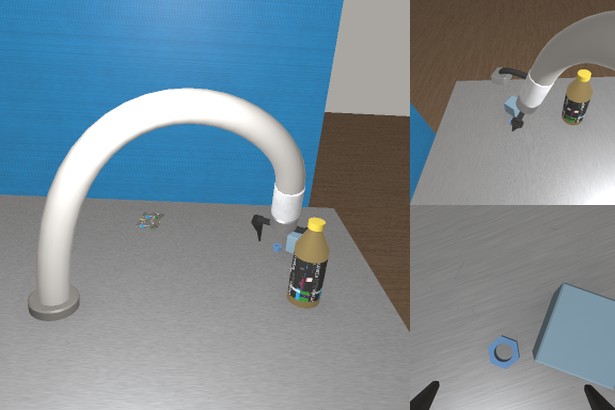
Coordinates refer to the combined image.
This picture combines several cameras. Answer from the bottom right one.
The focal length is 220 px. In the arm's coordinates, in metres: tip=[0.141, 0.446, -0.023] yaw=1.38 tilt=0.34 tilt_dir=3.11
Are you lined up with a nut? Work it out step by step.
Nut: at (497, 358)
Where the gripper would land: (513, 377)
Error right in the picture ≈ -0.011 m
Error up in the picture ≈ 0.014 m
Picture right, in the arm's axes = (cos(yaw), sin(yaw)) = (cos(1.38), sin(1.38)) = (0.190, 0.982)
Picture up, in the arm's axes = (-sin(yaw), cos(yaw)) = (-0.982, 0.190)
Move = error right × picture right + error up × picture up = -0.011 × (0.190, 0.982) + 0.014 × (-0.982, 0.190) = (-0.016, -0.008) m
Goal = tip + move = (0.141, 0.446) + (-0.016, -0.008) = (0.125, 0.438) m
Distance to move = √((-0.016)² + (-0.008)²) = 0.018 m
Lined up (within 0.02 m)? 0.018 < 0.02, so yes
